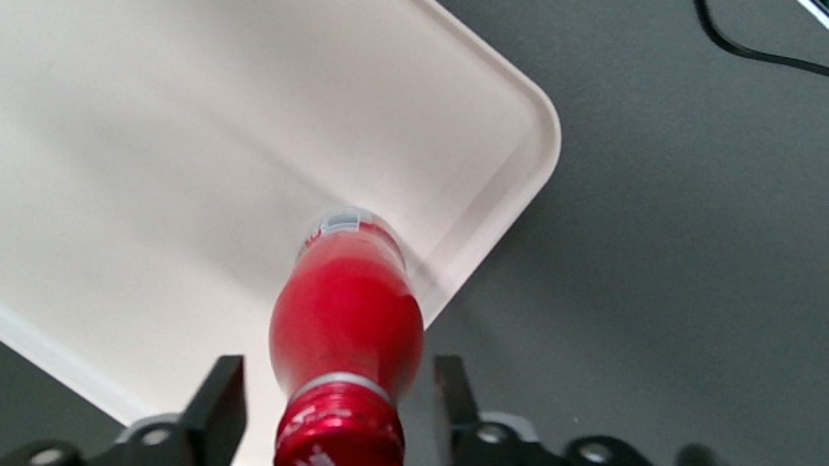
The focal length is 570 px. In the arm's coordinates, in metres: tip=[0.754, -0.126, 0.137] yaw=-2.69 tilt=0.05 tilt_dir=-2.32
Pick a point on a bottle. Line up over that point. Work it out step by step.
Bottle: at (346, 327)
Where the gripper would land: (331, 382)
Offset right in the picture ≈ 0.004 m
Offset up in the picture ≈ 0.013 m
Picture right, in the arm's axes = (cos(yaw), sin(yaw)) = (cos(-2.69), sin(-2.69)) = (-0.900, -0.436)
Picture up, in the arm's axes = (-sin(yaw), cos(yaw)) = (0.436, -0.900)
Move = offset right * picture right + offset up * picture up = 0.004 * (-0.900, -0.436) + 0.013 * (0.436, -0.900) = (0.002, -0.013) m
Goal = tip + move = (0.754, -0.126) + (0.002, -0.013) = (0.756, -0.139) m
Length of the move = sqrt(0.002^2 + (-0.013)^2) = 0.013 m
Lined up to begin with (within 0.02 m)? 0.013 < 0.02, so yes
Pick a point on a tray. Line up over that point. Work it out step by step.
Tray: at (110, 85)
Where the gripper would land: (331, 382)
Offset right in the picture ≈ -0.107 m
Offset up in the picture ≈ 0.091 m
Picture right, in the arm's axes = (cos(yaw), sin(yaw)) = (cos(-2.69), sin(-2.69)) = (-0.900, -0.436)
Picture up, in the arm's axes = (-sin(yaw), cos(yaw)) = (0.436, -0.900)
Move = offset right * picture right + offset up * picture up = -0.107 * (-0.900, -0.436) + 0.091 * (0.436, -0.900) = (0.136, -0.035) m
Goal = tip + move = (0.754, -0.126) + (0.136, -0.035) = (0.890, -0.161) m
Length of the move = sqrt(0.136^2 + (-0.035)^2) = 0.140 m
Lined up to begin with (within 0.02 m)? 0.140 >= 0.02, so no
